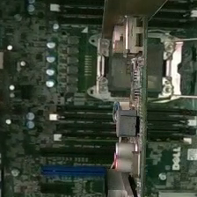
The surface at (98, 140) sits 38.1 cm from the camera.
The distance from the surface at (37, 138) to the surface at (11, 86) is 6.3 cm.
In this image, the depth of the surface at (194, 109) is roughly 38.1 cm.
In camera coordinates, the surface at (117, 98) has a depth of 38.1 cm.
